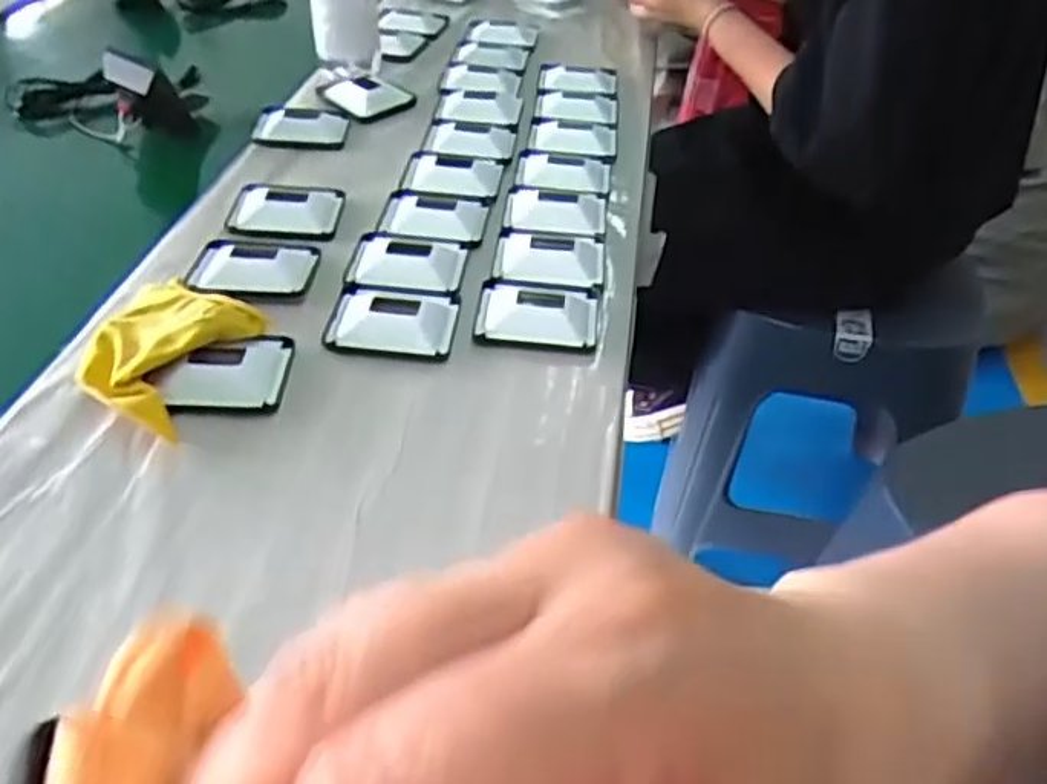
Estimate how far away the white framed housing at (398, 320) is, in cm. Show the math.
Edge pixels: (331, 318), (454, 330)
Physical span ≈ 7.8 cm
Span in pixels = sqrt((454 - 331)^2 + (330 - 318)^2) = 124 px
Focal length ≈ 870 px
Distance = focal length * physical span / span in pixels = 870 * 7.8 / 124 = 54.7 cm
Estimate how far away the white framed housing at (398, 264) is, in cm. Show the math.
Edge pixels: (353, 259), (463, 272)
Physical span ≈ 7.6 cm
Span in pixels = sqrt((463 - 353)^2 + (272 - 259)^2) = 111 px
Distance = focal length * physical span / span in pixels = 870 * 7.6 / 111 = 59.6 cm
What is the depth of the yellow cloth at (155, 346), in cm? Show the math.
Edge pixels: (221, 294), (123, 414)
Physical span ≈ 8.9 cm
Span in pixels = sqrt((221 - 123)^2 + (414 - 294)^2) = 155 px
Distance = focal length * physical span / span in pixels = 870 * 8.9 / 155 = 50.0 cm
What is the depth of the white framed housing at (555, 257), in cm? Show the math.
Edge pixels: (495, 255), (604, 265)
Physical span ≈ 7.7 cm
Span in pixels = sqrt((604 - 495)^2 + (265 - 255)^2) = 109 px
Distance = focal length * physical span / span in pixels = 870 * 7.7 / 109 = 61.5 cm
